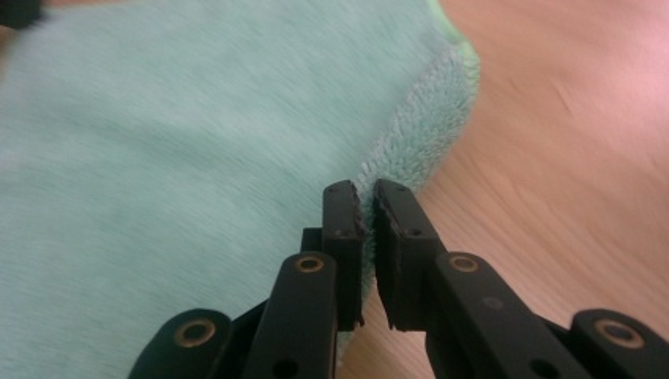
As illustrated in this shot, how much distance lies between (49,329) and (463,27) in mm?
228

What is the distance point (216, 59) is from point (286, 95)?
0.159 ft

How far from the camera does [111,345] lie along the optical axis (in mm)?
109

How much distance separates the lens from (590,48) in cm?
17.8

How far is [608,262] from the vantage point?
0.133 metres

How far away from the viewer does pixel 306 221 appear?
13.4 cm

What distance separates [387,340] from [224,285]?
2.43 inches

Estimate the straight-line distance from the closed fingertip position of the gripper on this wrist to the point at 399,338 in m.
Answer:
0.052

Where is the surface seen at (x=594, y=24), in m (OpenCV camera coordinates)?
(0.141, -0.090, 0.185)

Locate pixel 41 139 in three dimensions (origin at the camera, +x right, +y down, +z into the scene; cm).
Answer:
(-14.6, -2.5, 17.0)

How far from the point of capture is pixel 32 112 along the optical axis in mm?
177

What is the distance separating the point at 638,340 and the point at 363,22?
0.595ft

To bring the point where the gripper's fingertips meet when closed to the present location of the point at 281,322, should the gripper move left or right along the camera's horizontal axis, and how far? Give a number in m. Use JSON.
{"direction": "left", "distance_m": 0.017}

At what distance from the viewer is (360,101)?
169 millimetres

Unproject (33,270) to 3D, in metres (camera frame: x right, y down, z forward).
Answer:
(-0.114, 0.031, 0.130)

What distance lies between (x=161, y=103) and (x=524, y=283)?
18.5 cm

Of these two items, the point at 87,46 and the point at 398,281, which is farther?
the point at 87,46

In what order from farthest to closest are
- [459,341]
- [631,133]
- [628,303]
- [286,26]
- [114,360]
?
[286,26] → [631,133] → [628,303] → [114,360] → [459,341]

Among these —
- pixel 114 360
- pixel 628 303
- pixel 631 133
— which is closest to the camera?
pixel 114 360

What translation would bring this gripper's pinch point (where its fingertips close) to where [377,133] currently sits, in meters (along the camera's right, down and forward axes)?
(0.012, -0.033, 0.050)

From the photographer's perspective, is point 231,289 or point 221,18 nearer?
point 231,289

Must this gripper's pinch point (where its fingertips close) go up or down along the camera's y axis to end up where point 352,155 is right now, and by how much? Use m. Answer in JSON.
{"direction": "up", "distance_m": 0.022}

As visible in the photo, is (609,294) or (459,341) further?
(609,294)

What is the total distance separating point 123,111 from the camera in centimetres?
17.4

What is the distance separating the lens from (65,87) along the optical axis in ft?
0.597

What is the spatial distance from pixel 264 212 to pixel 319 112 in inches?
2.31

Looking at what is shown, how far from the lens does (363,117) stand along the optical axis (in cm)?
16.5
